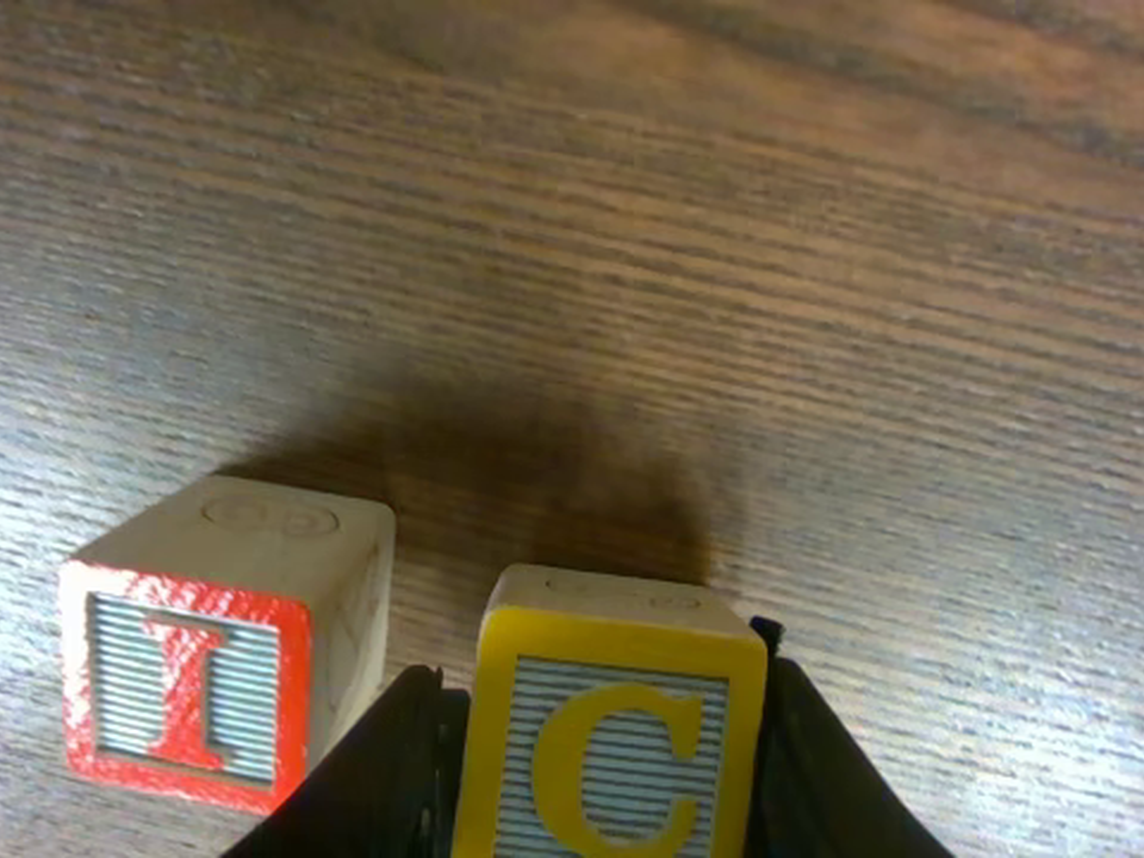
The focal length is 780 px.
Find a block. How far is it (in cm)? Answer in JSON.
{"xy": [227, 592], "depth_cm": 8.4}
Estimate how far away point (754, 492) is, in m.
0.11
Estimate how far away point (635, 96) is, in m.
0.10
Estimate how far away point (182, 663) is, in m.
0.09
